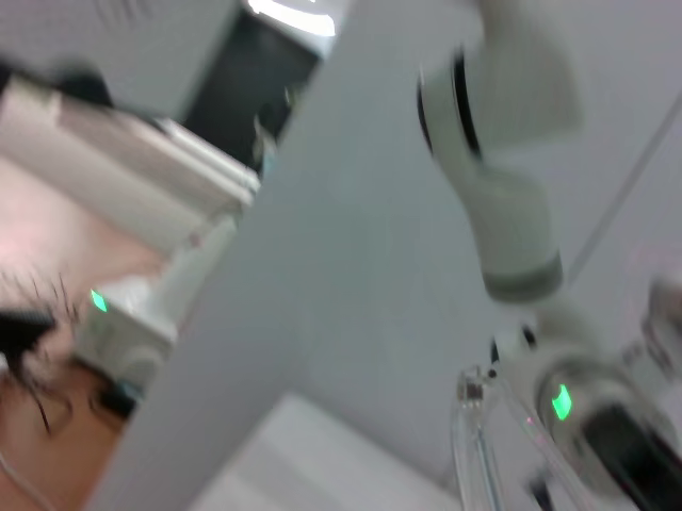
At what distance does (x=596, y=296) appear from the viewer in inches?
28.78

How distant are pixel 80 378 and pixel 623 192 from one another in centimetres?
158.9

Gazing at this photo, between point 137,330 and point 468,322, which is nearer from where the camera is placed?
point 468,322

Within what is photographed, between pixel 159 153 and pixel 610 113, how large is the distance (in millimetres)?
4017

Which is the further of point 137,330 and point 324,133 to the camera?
point 137,330

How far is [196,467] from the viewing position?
0.82 m

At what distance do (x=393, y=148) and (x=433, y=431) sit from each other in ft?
1.11

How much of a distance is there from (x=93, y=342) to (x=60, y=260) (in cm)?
72.4

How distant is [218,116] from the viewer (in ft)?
14.54

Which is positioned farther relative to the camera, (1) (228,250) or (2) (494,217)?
(1) (228,250)

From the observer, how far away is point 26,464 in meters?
1.42

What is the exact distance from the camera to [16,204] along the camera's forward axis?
2.70 meters

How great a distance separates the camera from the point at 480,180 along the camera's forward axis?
1.357ft

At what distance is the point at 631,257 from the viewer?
72.3cm

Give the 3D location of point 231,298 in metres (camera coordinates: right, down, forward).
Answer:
(-0.143, 0.051, 0.792)

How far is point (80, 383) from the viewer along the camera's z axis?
1805 mm

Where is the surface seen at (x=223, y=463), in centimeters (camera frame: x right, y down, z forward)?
(-15.6, 25.9, 81.3)
